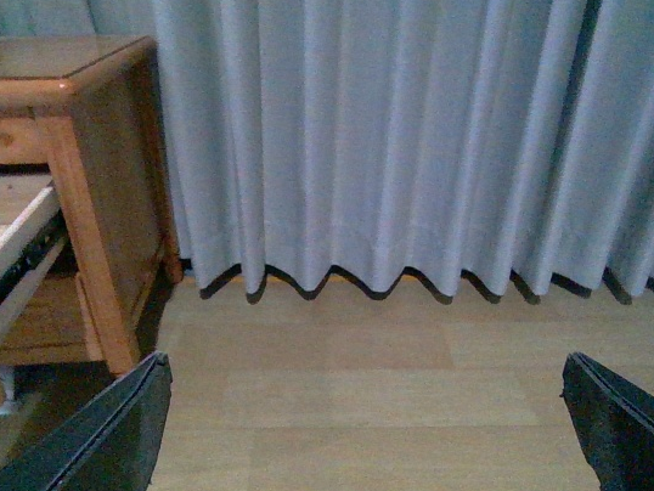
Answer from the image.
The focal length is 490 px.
<question>How far are the surface at (10, 192) and the surface at (609, 135) from each other, in mm?</question>
<answer>About 954mm.</answer>
<question>From this vantage point, how far off is the surface at (320, 74), in mm?</question>
<answer>About 802mm.</answer>
<question>Tell me which of the surface at (103, 477) and the surface at (10, 192) is more distant from the lens.</question>
<answer>The surface at (10, 192).</answer>
<question>Can you tell how far the surface at (609, 135) is from the camera, in mm?</question>
<answer>About 872mm.</answer>
<question>In this image, is the surface at (13, 490) over 30mm away from the camera?</question>
<answer>Yes.</answer>
<question>Give the 3D distance separating the surface at (320, 74) and the surface at (347, 218). Measure in mm.</question>
<answer>About 294mm.</answer>
